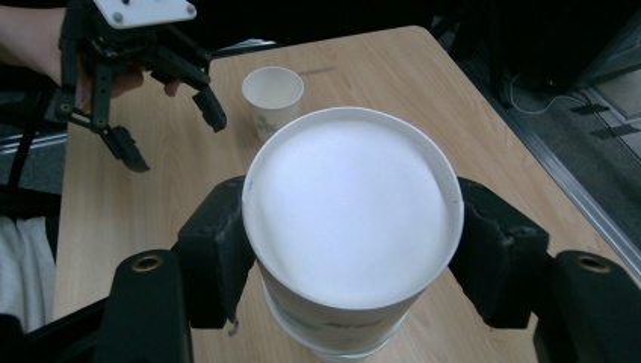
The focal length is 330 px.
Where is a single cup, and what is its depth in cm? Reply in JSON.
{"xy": [272, 96], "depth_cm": 43.1}
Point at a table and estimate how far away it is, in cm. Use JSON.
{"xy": [363, 68], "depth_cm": 53.0}
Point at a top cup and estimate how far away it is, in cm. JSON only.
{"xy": [353, 227], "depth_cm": 8.4}
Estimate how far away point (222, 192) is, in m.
0.087
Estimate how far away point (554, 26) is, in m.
1.261
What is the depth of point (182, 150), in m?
0.427
